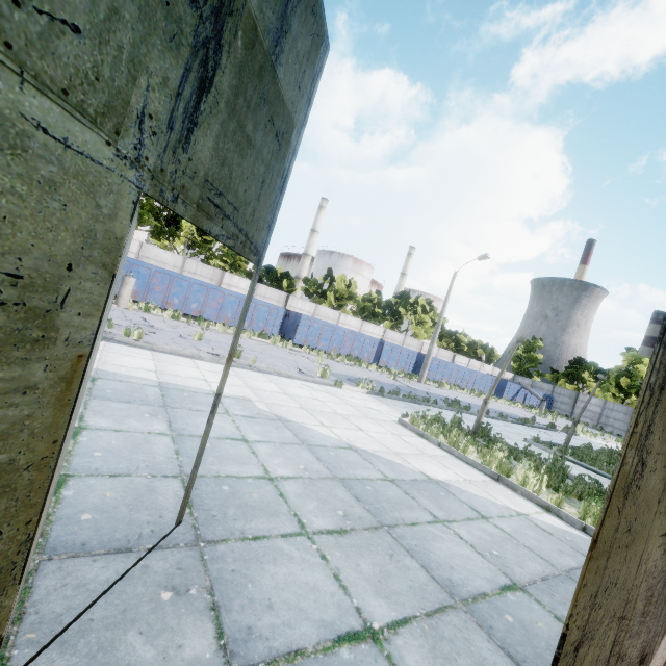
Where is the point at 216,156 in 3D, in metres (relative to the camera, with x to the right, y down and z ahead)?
(-0.57, -0.86, 1.63)

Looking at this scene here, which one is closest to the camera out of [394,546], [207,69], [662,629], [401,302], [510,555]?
[207,69]

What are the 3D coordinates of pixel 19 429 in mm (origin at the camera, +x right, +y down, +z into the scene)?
(-1018, 312, 1080)

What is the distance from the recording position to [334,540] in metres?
3.17

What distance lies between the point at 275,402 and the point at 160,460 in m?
3.80

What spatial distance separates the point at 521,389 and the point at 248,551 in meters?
42.6

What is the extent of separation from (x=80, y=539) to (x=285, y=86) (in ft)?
10.9

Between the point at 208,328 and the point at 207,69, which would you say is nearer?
the point at 207,69

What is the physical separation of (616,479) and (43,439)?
7.12 feet

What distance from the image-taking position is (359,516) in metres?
3.74

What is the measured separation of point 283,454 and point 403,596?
2.45m

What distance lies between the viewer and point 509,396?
37406mm

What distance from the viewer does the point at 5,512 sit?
1.12m

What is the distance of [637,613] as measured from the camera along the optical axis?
6.16 feet

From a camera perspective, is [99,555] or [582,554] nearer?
[99,555]

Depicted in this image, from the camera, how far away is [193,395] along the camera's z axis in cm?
605

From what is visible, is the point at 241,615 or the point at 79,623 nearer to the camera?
the point at 79,623

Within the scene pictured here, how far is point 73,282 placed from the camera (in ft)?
3.63

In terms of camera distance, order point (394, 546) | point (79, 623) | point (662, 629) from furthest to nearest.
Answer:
point (394, 546) → point (662, 629) → point (79, 623)

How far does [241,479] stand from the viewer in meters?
3.75

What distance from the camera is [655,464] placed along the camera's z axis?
1555 millimetres

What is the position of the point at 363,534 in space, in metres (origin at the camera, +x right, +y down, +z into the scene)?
(0.32, 2.07, 3.43)

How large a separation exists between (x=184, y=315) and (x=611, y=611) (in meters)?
20.0
